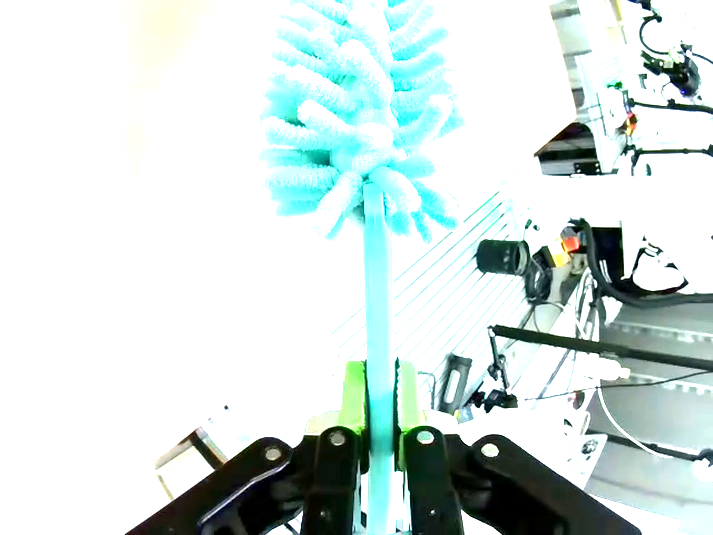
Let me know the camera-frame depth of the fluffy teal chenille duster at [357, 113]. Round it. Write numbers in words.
Twelve centimetres.
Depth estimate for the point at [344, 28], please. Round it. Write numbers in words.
Twelve centimetres.
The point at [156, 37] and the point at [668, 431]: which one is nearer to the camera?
The point at [156, 37].
